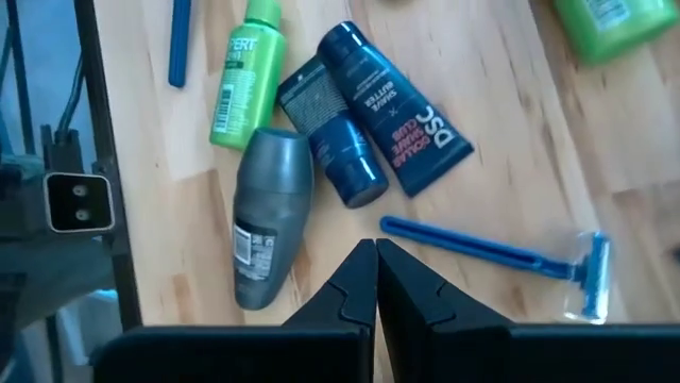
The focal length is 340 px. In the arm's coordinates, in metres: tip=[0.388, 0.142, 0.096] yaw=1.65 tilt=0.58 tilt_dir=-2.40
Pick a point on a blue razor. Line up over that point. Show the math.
Blue razor: pixel (499, 259)
Going straight down, the gripper lands at: (425, 237)
Gap right in the picture ≈ 0.038 m
Gap up in the picture ≈ -0.010 m
Picture right, in the arm's axes = (cos(yaw), sin(yaw)) = (cos(1.65), sin(1.65)) = (-0.079, 0.997)
Picture up, in the arm's axes = (-sin(yaw), cos(yaw)) = (-0.997, -0.079)
Move = gap right × picture right + gap up × picture up = 0.038 × (-0.079, 0.997) + (-0.010) × (-0.997, -0.079) = (0.007, 0.039) m
Goal = tip + move = (0.388, 0.142) + (0.007, 0.039) = (0.395, 0.181) m
Distance to move = √(0.007² + 0.039²) = 0.040 m
Lined up before the move (within 0.02 m)? 0.040 ≥ 0.02, so no
